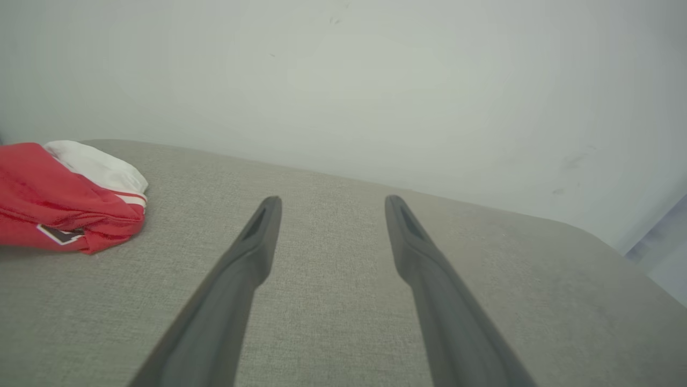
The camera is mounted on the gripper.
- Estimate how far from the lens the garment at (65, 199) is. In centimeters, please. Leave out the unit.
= 21.4
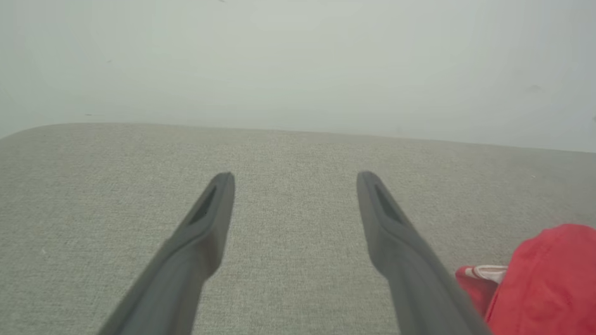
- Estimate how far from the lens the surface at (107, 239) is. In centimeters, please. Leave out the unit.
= 25.5
